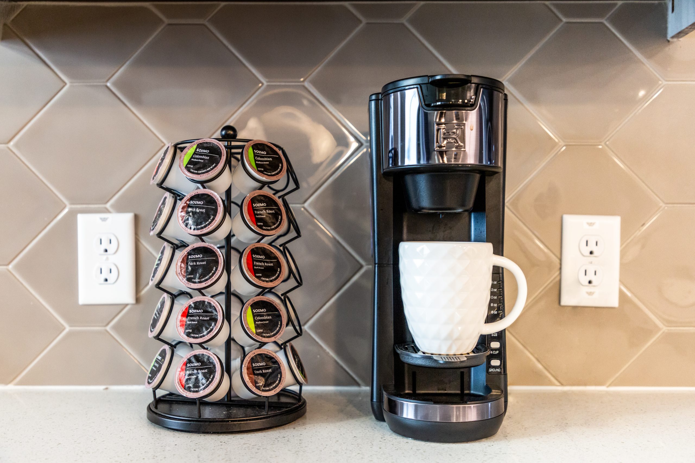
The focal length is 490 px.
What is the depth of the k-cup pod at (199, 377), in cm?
59.7
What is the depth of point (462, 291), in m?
0.554
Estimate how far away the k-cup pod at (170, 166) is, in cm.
64.0
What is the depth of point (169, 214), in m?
0.638
